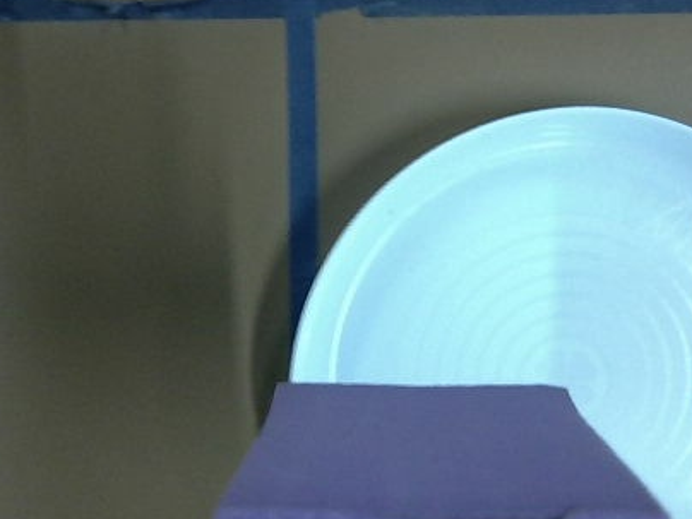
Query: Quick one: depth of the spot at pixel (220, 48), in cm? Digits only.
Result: 25.9
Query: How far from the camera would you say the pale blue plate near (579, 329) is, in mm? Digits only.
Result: 268
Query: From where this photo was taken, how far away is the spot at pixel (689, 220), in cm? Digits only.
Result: 26.2
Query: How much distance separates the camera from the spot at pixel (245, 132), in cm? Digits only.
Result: 26.2
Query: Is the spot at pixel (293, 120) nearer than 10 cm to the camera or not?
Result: No.
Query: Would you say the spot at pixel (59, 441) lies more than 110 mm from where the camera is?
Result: Yes.
